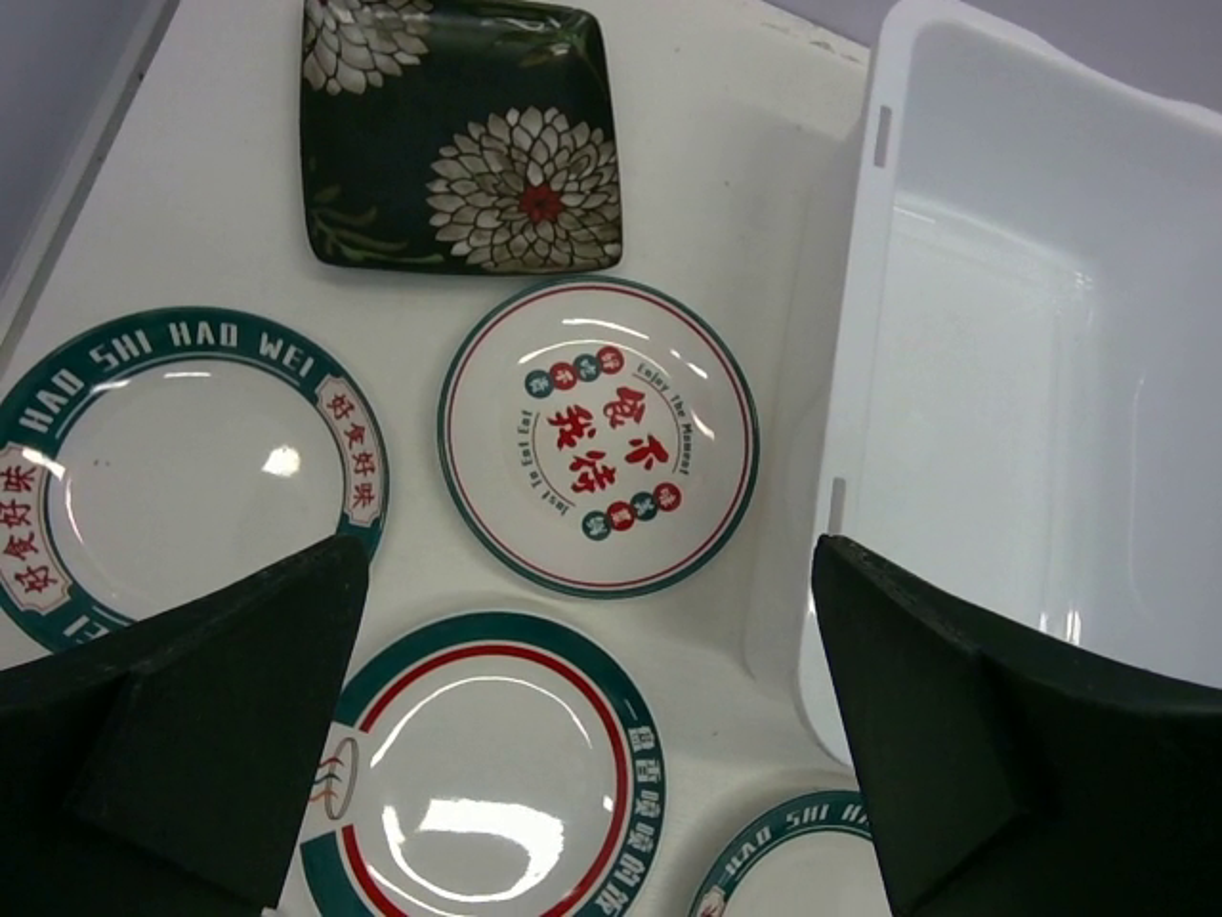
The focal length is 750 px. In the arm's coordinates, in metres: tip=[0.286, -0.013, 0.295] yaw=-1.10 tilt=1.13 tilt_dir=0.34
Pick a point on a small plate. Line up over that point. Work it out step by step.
Small plate: pixel (600, 436)
Spot straight below the gripper: (477, 608)
Offset right in the picture: about 0.073 m
Offset up in the picture: about 0.105 m
Picture right, in the arm's axes = (cos(yaw), sin(yaw)) = (cos(-1.10), sin(-1.10)) = (0.454, -0.891)
Picture up, in the arm's axes = (-sin(yaw), cos(yaw)) = (0.891, 0.454)
Move = offset right * picture right + offset up * picture up = 0.073 * (0.454, -0.891) + 0.105 * (0.891, 0.454) = (0.127, -0.017) m
Goal = tip + move = (0.286, -0.013) + (0.127, -0.017) = (0.413, -0.030) m
Distance to move = sqrt(0.127^2 + (-0.017)^2) = 0.128 m
Already lined up (within 0.02 m)? 0.128 >= 0.02, so no
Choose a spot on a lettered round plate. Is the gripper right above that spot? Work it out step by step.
Lettered round plate: pixel (182, 478)
Spot straight below the gripper: (477, 608)
Offset right in the picture: about -0.160 m
Offset up in the picture: about 0.068 m
Picture right, in the arm's axes = (cos(yaw), sin(yaw)) = (cos(-1.10), sin(-1.10)) = (0.454, -0.891)
Picture up, in the arm's axes = (-sin(yaw), cos(yaw)) = (0.891, 0.454)
Move = offset right * picture right + offset up * picture up = -0.160 * (0.454, -0.891) + 0.068 * (0.891, 0.454) = (-0.012, 0.173) m
Goal = tip + move = (0.286, -0.013) + (-0.012, 0.173) = (0.274, 0.160) m
Distance to move = sqrt((-0.012)^2 + 0.173^2) = 0.173 m
Lined up (within 0.02 m)? 0.173 >= 0.02, so no
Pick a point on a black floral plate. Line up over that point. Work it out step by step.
Black floral plate: pixel (457, 134)
Spot straight below the gripper: (477, 608)
Offset right in the picture: about -0.023 m
Offset up in the picture: about 0.298 m
Picture right, in the arm's axes = (cos(yaw), sin(yaw)) = (cos(-1.10), sin(-1.10)) = (0.454, -0.891)
Picture up, in the arm's axes = (-sin(yaw), cos(yaw)) = (0.891, 0.454)
Move = offset right * picture right + offset up * picture up = -0.023 * (0.454, -0.891) + 0.298 * (0.891, 0.454) = (0.255, 0.156) m
Goal = tip + move = (0.286, -0.013) + (0.255, 0.156) = (0.541, 0.143) m
Distance to move = sqrt(0.255^2 + 0.156^2) = 0.299 m
Already lined up (within 0.02 m)? 0.299 >= 0.02, so no
